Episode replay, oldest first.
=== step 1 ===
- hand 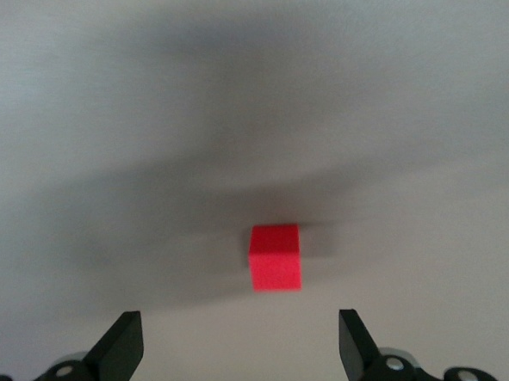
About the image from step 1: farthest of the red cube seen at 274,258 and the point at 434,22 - the red cube seen at 274,258
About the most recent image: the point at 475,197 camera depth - 9.2 inches
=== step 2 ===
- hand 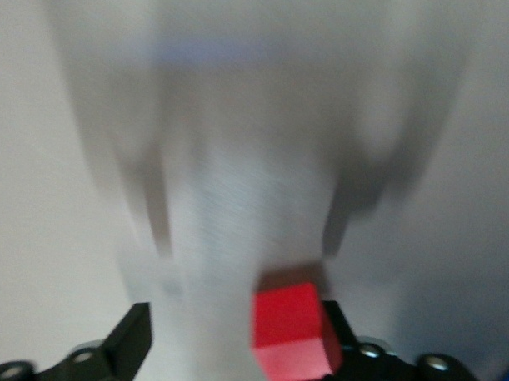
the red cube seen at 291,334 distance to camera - 6.3 inches
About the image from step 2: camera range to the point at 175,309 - 8.1 inches
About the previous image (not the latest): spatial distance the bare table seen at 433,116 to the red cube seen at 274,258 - 5.5 inches
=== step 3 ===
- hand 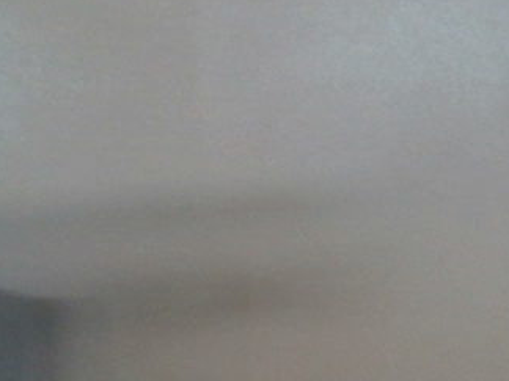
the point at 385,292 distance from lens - 25.2 inches
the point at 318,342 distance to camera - 25.9 inches
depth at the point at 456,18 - 23.3 inches
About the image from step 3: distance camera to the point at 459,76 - 23.6 inches
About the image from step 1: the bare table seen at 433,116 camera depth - 8.3 inches
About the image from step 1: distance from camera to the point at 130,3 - 7.7 inches
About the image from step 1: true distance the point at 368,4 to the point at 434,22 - 1.5 inches
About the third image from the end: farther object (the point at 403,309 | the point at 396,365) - the point at 403,309
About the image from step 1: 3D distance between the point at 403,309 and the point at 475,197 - 4.7 inches
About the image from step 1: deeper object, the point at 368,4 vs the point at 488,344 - the point at 488,344
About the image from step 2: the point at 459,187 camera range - 6.1 inches
